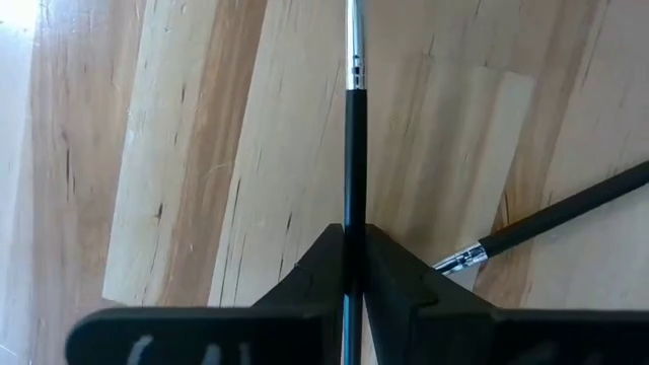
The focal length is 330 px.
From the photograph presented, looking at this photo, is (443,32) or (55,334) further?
(55,334)

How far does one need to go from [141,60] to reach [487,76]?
112 millimetres

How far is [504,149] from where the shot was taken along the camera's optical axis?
0.319 feet

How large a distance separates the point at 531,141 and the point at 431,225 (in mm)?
38

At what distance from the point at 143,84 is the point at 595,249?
15.4 centimetres

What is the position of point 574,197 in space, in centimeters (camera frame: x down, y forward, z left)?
(0.3, 9.5, -7.2)

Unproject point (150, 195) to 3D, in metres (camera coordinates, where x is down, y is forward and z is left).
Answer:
(0.004, 0.117, 0.063)

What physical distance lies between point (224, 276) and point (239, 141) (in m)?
0.048

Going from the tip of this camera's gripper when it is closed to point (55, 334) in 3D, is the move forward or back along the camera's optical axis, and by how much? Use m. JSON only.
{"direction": "forward", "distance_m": 0.020}

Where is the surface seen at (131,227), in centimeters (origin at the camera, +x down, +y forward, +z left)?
(1.5, 11.9, 7.2)

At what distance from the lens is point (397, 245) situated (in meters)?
0.088

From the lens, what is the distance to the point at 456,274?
4.06 inches

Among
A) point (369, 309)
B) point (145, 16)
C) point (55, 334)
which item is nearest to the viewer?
point (369, 309)

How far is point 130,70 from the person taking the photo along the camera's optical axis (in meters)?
0.113

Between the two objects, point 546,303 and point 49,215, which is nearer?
point 546,303

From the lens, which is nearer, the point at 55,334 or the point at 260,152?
the point at 260,152

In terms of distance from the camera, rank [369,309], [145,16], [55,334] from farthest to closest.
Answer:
[55,334] → [145,16] → [369,309]

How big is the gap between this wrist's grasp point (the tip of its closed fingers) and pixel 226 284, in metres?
0.049

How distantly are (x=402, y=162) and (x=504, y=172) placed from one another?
0.100 feet

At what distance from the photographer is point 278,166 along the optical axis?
0.355ft

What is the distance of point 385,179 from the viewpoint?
0.340 ft

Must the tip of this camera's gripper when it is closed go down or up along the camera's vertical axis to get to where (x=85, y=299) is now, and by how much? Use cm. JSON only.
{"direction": "down", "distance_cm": 2.5}

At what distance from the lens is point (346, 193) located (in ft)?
0.329

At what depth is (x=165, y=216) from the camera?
0.383 feet

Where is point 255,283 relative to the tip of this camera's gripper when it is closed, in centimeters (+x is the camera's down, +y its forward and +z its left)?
(1.5, 0.4, 3.5)

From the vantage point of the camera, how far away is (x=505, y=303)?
0.102 meters

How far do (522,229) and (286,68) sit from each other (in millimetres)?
87
